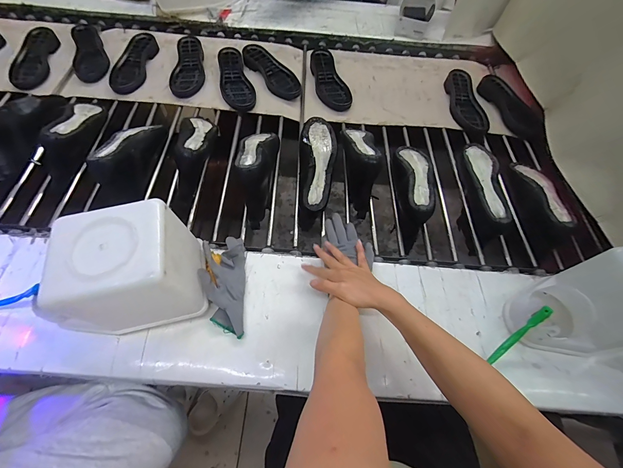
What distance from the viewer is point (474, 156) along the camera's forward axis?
2.303 ft

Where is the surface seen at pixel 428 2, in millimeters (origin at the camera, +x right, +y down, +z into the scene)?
(421, -833, 1062)

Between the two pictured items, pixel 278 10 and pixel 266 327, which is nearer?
pixel 266 327

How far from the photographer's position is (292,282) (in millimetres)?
539

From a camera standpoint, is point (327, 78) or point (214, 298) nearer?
point (214, 298)

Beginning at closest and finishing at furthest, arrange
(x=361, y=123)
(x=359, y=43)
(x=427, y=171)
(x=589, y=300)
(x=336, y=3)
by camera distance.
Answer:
1. (x=589, y=300)
2. (x=427, y=171)
3. (x=361, y=123)
4. (x=359, y=43)
5. (x=336, y=3)

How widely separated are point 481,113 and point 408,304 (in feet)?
2.365

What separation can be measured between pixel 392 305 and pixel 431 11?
1.145 m

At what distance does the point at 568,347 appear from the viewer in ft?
1.590

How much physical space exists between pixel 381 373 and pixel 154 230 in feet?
1.349

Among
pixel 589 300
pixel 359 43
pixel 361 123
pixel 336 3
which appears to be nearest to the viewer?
pixel 589 300

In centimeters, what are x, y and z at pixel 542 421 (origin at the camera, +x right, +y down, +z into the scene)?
(25.1, 20.3, 31.9)

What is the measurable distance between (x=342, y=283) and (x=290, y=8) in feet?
3.655

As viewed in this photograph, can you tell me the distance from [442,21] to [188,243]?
115.8 centimetres

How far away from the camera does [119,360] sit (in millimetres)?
472

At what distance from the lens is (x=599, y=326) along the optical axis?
475mm

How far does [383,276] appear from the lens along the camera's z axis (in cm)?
56.3

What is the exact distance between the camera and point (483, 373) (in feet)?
1.175

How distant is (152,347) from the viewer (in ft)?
1.589

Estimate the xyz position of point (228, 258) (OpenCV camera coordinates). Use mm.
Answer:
(-154, 47, 549)

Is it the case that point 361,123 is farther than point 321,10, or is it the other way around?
point 321,10

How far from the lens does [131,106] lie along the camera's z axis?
824 millimetres

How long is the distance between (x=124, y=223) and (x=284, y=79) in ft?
2.273
